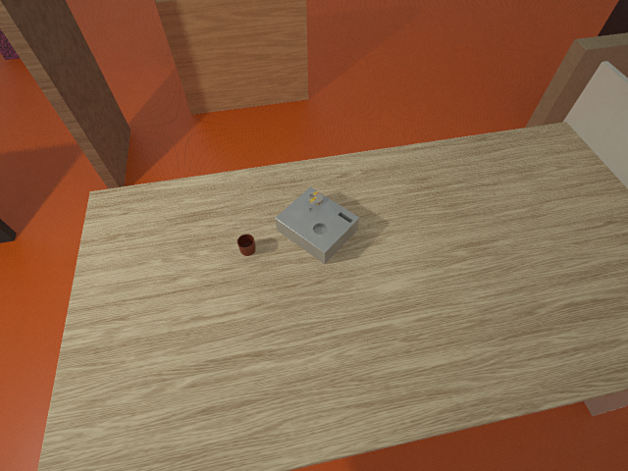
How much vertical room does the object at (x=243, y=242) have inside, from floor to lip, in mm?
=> 38 mm
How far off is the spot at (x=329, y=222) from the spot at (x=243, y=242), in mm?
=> 249 mm
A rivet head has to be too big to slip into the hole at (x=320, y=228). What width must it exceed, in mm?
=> 40 mm
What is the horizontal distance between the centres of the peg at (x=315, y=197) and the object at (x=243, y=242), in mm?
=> 235 mm
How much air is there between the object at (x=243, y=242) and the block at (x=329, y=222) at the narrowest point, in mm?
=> 79 mm
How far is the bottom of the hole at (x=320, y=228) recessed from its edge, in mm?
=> 15 mm
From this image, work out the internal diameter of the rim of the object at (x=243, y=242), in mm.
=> 44 mm
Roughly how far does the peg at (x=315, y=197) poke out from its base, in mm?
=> 11 mm
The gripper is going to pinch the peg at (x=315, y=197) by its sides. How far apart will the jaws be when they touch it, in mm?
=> 43 mm
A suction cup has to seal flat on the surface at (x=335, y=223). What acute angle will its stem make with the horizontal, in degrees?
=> 90°
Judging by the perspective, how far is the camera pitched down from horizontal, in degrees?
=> 55°
